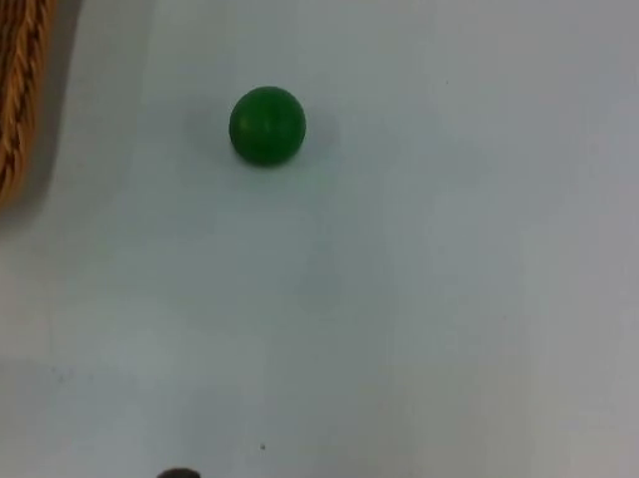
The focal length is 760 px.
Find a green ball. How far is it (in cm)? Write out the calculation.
Position in the image: (266, 124)
Opposite edges: (268, 87), (268, 164)
Size in the image = 164 - 87 = 77 px
Real size ~ 4.3 cm
Distance = focal length * real size / size in the image = 760 * 4.3 / 77 = 42.4 cm
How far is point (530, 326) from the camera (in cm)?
41.4
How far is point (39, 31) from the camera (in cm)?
42.5
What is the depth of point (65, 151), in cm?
46.7
